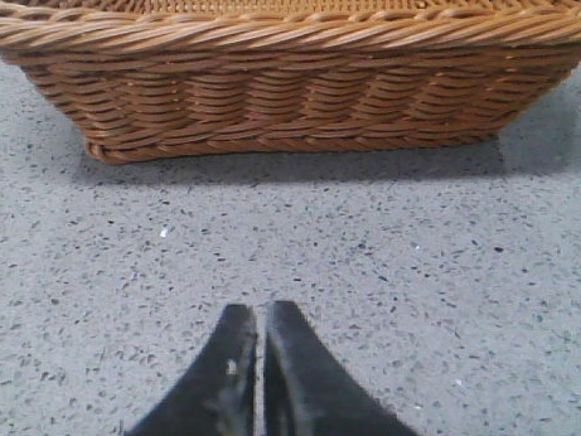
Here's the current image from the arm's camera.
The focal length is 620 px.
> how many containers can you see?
Just one
> The point at [257, 166] is how far from the camera? (in centimetres)
25.1 centimeters
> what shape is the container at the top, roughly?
Rectangular, sides taper inward toward the base
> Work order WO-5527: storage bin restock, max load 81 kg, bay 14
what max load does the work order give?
The work order gives a max load of 81 kg.
> Which is nearest the camera out of the point at [223, 410] and the point at [105, 82]?
the point at [223, 410]
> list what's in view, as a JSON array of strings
["brown wicker basket", "speckled grey surface", "dark gripper"]
